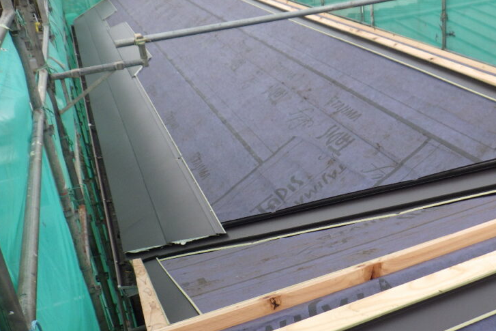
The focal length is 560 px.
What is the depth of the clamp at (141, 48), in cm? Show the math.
Opposite edges: (137, 33), (147, 65)
Physical span ≈ 21.6 cm
Span in pixels = sqrt((147 - 137)^2 + (65 - 33)^2) = 34 px
Depth = focal length * physical span / span in pixels = 560 * 21.6 / 34 = 355.8 cm
